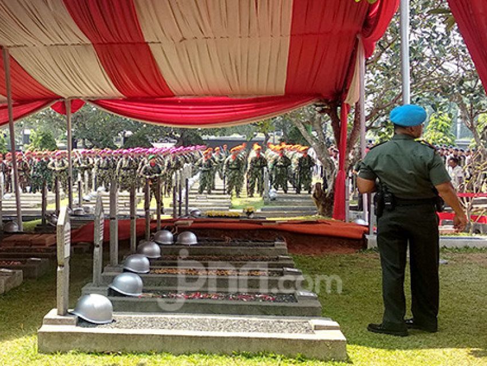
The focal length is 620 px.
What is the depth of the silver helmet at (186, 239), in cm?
693.0
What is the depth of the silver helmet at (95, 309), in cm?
383.0
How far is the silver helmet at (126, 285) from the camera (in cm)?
459.4
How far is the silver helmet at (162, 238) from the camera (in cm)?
694.1
